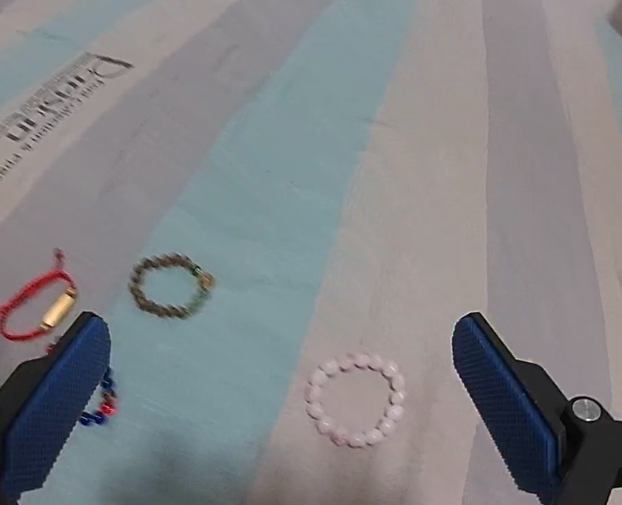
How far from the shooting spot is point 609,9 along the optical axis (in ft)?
2.50

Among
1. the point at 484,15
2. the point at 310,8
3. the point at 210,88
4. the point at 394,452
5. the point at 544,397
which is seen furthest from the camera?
the point at 484,15

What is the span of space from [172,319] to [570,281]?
0.37m

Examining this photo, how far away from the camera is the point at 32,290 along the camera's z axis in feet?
0.93

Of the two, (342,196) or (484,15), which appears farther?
(484,15)

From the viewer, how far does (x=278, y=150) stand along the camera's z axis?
0.42 meters

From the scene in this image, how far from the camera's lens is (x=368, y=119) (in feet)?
1.57

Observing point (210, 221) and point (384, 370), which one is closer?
point (384, 370)

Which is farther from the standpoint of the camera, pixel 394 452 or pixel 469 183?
pixel 469 183

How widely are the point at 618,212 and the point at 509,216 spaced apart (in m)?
0.20

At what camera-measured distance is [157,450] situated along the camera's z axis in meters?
0.24

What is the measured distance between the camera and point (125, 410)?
0.26 metres

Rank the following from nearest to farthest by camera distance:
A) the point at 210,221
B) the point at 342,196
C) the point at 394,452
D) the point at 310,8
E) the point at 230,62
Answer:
the point at 394,452 < the point at 210,221 < the point at 342,196 < the point at 230,62 < the point at 310,8

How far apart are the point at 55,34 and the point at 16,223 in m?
0.40

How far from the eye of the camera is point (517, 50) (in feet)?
2.10

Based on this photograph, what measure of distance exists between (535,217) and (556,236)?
3.3 centimetres

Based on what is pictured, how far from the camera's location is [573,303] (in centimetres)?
35.6

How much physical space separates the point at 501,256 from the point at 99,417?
36.6cm

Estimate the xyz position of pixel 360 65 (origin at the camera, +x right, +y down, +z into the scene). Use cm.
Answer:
(7.2, -25.8, 54.7)

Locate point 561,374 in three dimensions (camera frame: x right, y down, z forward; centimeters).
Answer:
(21.5, 11.1, 31.0)

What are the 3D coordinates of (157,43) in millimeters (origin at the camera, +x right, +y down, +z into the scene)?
(-217, -293, 522)

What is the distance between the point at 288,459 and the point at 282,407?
0.120 feet

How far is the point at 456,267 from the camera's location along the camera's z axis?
36.7 cm
